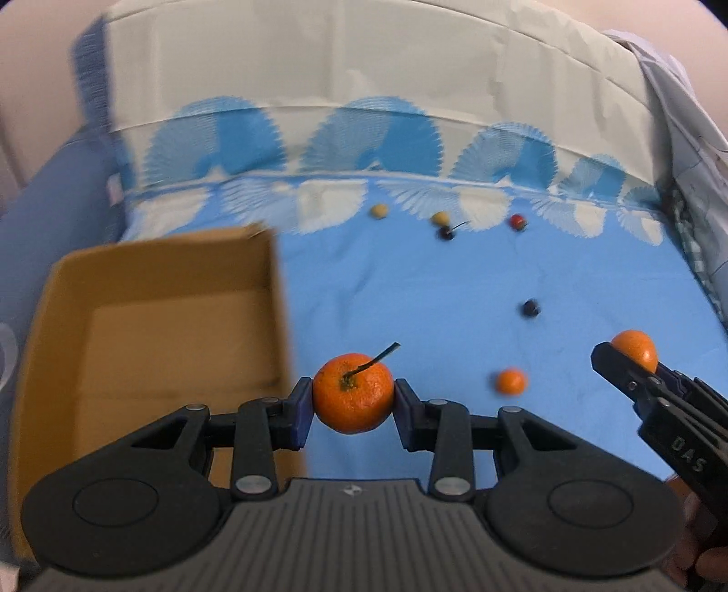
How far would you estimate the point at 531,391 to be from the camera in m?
0.40

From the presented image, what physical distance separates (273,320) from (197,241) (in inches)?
5.07

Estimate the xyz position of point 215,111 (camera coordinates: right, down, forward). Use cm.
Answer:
(-23.6, -32.4, 46.9)

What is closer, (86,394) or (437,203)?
(86,394)

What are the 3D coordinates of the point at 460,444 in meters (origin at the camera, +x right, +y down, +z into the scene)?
(0.026, 0.035, 0.076)

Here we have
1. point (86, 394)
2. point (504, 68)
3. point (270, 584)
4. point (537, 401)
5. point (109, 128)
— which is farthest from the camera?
point (504, 68)

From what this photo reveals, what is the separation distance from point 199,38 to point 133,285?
406mm

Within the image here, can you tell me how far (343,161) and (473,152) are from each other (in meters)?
0.26

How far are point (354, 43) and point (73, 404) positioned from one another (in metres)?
0.66

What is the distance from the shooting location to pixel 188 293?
15.58 inches

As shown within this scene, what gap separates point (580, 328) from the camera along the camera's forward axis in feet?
1.52

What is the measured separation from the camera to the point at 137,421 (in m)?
0.30

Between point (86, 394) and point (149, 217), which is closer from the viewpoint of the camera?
point (86, 394)

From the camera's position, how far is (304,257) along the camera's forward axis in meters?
0.50

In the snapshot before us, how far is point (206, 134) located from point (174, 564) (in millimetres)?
610

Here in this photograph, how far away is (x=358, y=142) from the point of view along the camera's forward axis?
55.9 centimetres

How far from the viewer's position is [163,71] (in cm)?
39.5

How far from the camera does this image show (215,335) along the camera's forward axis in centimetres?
37.6

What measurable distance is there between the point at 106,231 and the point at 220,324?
301mm

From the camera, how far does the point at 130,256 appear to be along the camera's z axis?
1.071 feet

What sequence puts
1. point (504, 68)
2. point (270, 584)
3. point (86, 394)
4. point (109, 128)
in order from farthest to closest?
point (504, 68)
point (109, 128)
point (86, 394)
point (270, 584)

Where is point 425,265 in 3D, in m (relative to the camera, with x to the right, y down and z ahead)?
(0.107, -0.059, 0.507)

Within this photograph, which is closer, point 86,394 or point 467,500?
point 467,500
